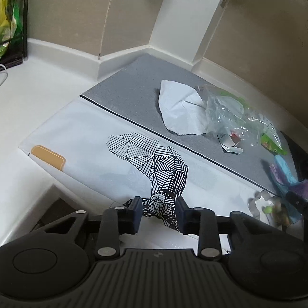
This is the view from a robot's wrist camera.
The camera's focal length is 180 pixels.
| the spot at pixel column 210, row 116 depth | 33 centimeters |
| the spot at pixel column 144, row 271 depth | 5 centimeters |
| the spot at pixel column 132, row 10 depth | 29 centimeters |
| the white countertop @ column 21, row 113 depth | 24 centimeters |
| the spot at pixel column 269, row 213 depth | 24 centimeters |
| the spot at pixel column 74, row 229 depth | 7 centimeters |
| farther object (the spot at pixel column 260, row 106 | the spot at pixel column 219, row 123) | The spot at pixel column 260, row 106 |
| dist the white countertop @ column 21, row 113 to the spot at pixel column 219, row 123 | 38 centimeters |
